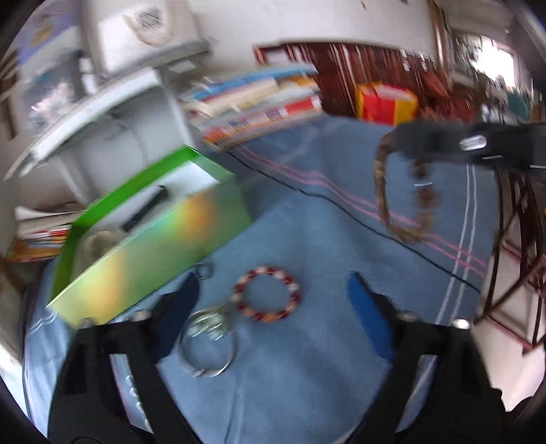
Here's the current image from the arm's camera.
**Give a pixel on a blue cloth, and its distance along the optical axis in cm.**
(307, 358), 12.9 cm

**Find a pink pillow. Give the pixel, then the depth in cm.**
not found

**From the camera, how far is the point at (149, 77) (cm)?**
22.9 cm

